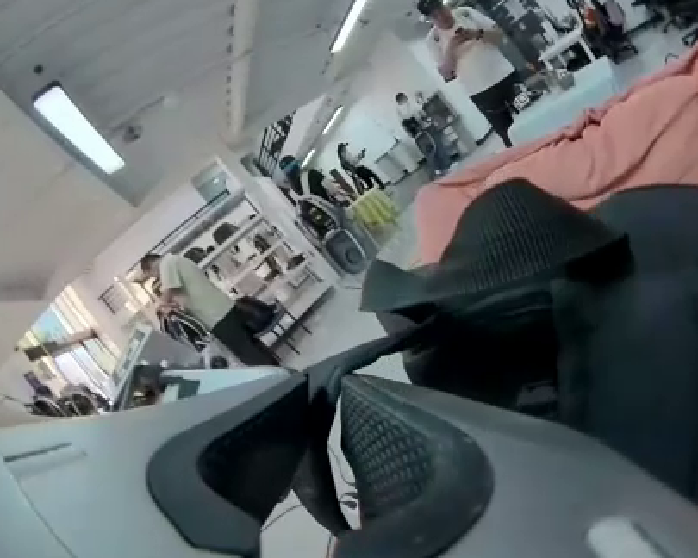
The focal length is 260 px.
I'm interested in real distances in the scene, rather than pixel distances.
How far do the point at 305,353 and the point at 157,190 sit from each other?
10.260 feet

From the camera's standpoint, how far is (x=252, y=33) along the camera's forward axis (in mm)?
1730

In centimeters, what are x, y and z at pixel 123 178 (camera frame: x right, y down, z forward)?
(-268.8, -115.1, 229.1)

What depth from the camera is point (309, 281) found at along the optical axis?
4.146 meters

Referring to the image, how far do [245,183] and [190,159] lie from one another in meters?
0.943

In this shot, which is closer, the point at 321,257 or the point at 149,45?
the point at 149,45

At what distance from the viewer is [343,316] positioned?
2.806 meters

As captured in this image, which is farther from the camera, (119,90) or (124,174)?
(124,174)

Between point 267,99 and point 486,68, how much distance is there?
3.412 m

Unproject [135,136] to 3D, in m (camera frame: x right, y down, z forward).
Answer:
(-1.845, -1.201, 1.610)

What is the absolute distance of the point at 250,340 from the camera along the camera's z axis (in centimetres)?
252.1

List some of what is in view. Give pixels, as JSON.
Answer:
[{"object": "black strap", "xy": [361, 353]}, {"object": "backpack", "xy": [631, 316]}]

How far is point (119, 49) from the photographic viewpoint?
1.040 meters

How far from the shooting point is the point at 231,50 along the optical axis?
1968mm

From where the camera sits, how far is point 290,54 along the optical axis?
9.005 feet

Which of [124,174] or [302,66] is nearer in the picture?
[124,174]

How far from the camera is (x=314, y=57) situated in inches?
127.98

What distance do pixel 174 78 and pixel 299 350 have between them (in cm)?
317.2
